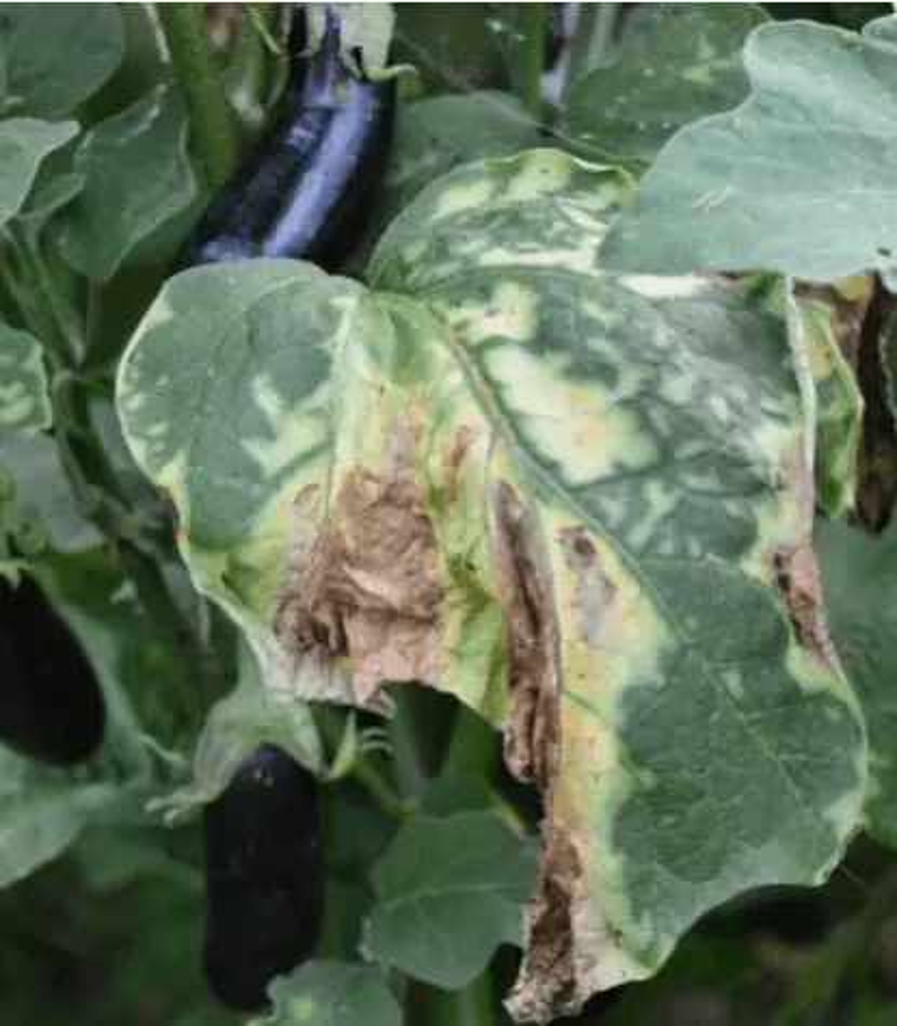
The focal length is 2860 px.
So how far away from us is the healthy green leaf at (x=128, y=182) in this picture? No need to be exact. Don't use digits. one hundred twenty-six centimetres
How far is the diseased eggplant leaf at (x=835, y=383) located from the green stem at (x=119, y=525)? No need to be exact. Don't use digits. thirty-five centimetres
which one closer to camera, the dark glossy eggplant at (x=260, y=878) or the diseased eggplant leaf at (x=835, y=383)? the diseased eggplant leaf
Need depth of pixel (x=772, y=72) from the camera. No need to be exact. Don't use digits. ninety-five centimetres
